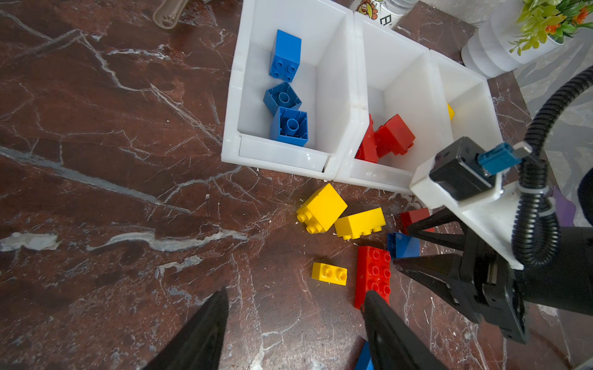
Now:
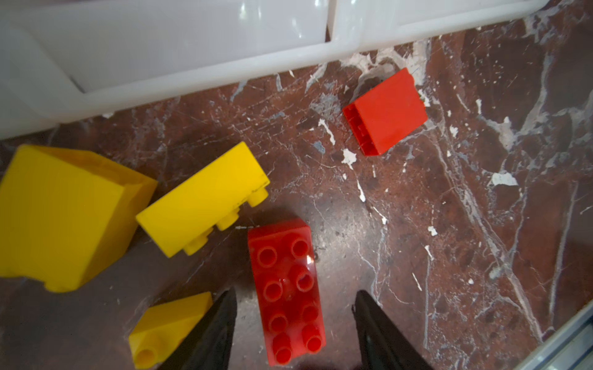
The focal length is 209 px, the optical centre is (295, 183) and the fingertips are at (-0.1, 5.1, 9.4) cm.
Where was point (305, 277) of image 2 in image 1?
[388, 272]
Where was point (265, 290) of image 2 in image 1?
[373, 268]
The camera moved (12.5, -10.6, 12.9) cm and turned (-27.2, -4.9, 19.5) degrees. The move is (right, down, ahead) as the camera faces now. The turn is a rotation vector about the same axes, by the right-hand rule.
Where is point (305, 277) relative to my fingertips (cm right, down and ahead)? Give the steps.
Match in image 1: (388, 272)
Lens distortion: small
Corrected for the turn = (388, 272) rotated by (27.2, 4.9, -19.5) degrees = (413, 133)
Disparity in y = 133 - 277 = -144 px
Pixels from centre = 133 - 183 = -50 px
Depth = (focal length * move down - pixels from centre * move ahead) / disparity = (209 * (-10.6) - (-50) * 12.9) / (-144) = (-2215.4 - (-645)) / (-144) = -1570.4 / (-144) = 10.9 cm
Right of the camera: about 0.5 cm
Down from the camera: about 4.6 cm
Offset = (right, down, depth) - fingertips = (0.5, 4.6, 10.9) - (-0.1, 5.1, 9.4) = (0.6, -0.5, 1.5) cm
Would closing now pinch that exact spot? no
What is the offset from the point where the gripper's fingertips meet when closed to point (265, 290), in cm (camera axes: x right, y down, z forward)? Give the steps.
Match in image 1: (373, 268)
Lens distortion: small
Corrected for the turn = (373, 268) rotated by (27.2, 4.9, -19.5) degrees = (397, 134)
Disparity in y = 134 - 290 = -156 px
Pixels from centre = 134 - 183 = -49 px
Depth = (focal length * move down - pixels from centre * move ahead) / disparity = (209 * (-10.6) - (-49) * 12.9) / (-156) = (-2215.4 - (-632.1)) / (-156) = -1583.3 / (-156) = 10.1 cm
Right of the camera: about -1.5 cm
Down from the camera: about 4.9 cm
Offset = (right, down, depth) - fingertips = (-1.5, 4.9, 10.1) - (-0.1, 5.1, 9.4) = (-1.4, -0.2, 0.7) cm
Would closing now pinch that exact spot? maybe
